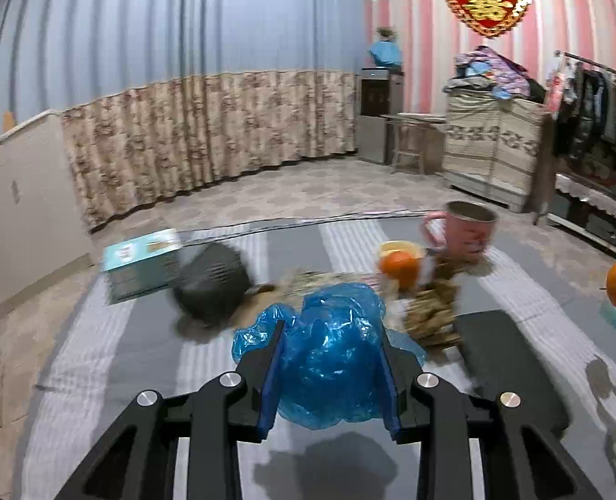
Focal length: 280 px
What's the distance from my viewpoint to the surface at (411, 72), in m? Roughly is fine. I'd say 2.31 meters.
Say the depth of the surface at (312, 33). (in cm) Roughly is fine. 211 centimeters or so.
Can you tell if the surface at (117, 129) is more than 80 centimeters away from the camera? yes
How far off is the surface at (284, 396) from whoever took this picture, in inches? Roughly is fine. I'd say 4 inches.
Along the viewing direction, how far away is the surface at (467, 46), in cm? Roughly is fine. 173 centimeters, roughly.
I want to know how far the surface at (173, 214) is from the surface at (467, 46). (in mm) 2848 millimeters or so.
